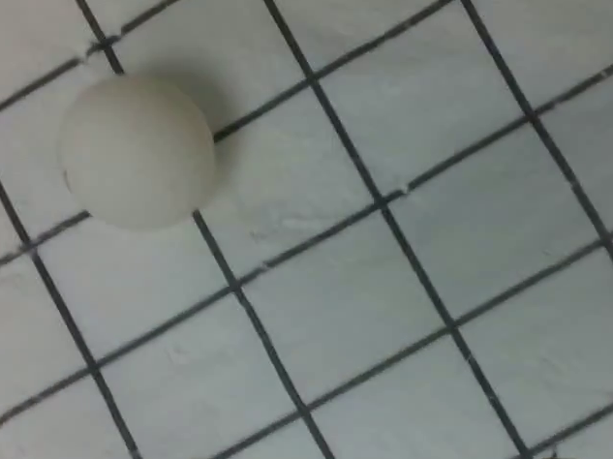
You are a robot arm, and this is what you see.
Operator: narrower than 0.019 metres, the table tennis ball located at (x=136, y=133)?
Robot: no
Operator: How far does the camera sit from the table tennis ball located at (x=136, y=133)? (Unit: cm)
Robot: Roughly 21.6 centimetres from the viewpoint.
